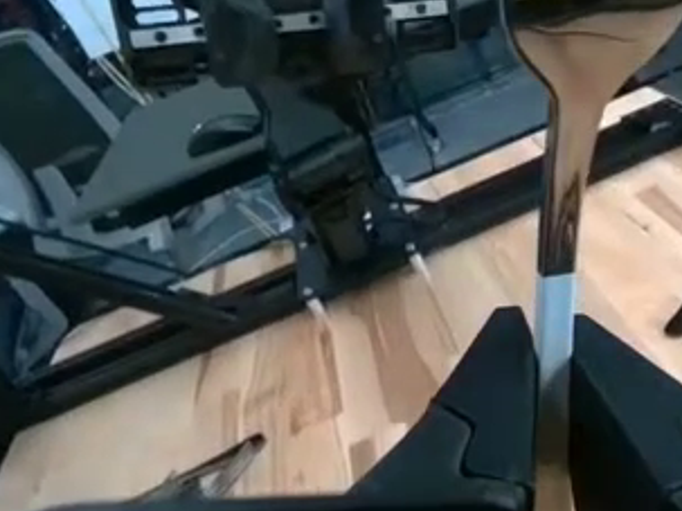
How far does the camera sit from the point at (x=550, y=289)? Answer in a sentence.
In this image, the depth of the point at (x=550, y=289) is roughly 8.9 cm.
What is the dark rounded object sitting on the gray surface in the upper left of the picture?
A computer mouse
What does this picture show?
A black gripper holds a shiny metal utensil above a light wooden surface, with a black metal frame, other equipment and a chair in the background.
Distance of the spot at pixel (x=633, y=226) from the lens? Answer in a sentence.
The range from the camera to the spot at pixel (x=633, y=226) is 61.5 cm.
